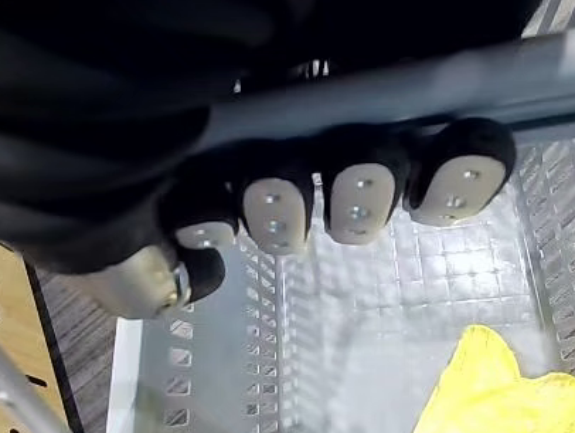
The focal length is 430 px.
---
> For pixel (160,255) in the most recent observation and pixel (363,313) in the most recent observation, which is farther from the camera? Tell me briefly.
Pixel (363,313) in the most recent observation lies farther out.
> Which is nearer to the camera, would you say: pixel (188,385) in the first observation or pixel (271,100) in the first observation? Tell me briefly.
It's pixel (271,100) in the first observation.
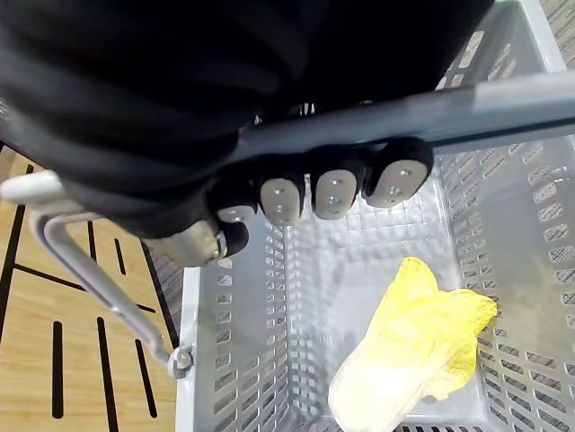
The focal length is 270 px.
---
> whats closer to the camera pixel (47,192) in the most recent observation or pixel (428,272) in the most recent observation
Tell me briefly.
Pixel (47,192) in the most recent observation is nearer the lens.
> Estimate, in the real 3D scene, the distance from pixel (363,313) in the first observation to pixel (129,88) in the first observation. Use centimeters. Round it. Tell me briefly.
Estimated: 31 cm.
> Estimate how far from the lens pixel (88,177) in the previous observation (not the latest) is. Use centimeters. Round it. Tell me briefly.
Estimated at 6 cm.
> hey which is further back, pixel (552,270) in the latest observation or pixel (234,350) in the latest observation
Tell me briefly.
That's pixel (234,350) in the latest observation.
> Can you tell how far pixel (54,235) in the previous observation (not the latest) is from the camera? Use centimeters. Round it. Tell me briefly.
About 6 cm.
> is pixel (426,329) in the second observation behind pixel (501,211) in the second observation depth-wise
yes
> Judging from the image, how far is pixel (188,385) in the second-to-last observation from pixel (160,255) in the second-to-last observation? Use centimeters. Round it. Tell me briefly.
~16 cm
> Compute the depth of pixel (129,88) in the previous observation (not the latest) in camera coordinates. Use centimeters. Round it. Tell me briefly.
Its depth is about 5 cm.
